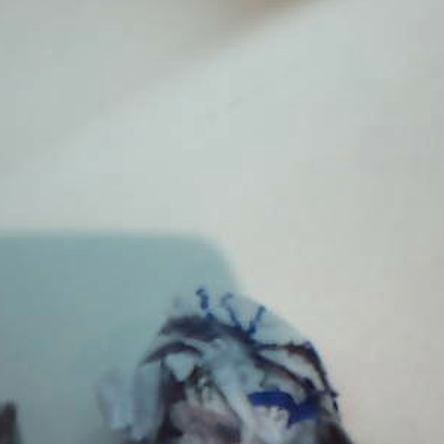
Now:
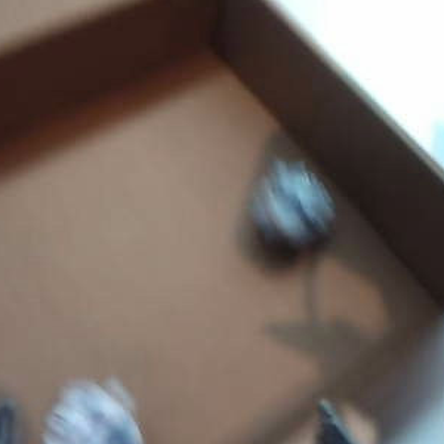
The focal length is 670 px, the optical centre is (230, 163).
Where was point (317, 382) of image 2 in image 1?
out of view
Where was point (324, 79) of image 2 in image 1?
out of view
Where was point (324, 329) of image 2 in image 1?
out of view
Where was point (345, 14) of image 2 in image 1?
out of view
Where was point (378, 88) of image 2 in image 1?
out of view
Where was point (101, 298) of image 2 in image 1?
out of view
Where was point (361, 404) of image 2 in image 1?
out of view
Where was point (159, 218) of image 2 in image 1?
out of view
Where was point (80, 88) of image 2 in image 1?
out of view
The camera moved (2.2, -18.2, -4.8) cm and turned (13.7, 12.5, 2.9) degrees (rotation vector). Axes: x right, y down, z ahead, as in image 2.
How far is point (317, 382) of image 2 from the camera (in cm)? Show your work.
Match in image 1: out of view, so can't triangulate
Depth ≈ 28.2 cm
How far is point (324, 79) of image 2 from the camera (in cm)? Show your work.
Match in image 1: out of view, so can't triangulate
Depth ≈ 30.0 cm
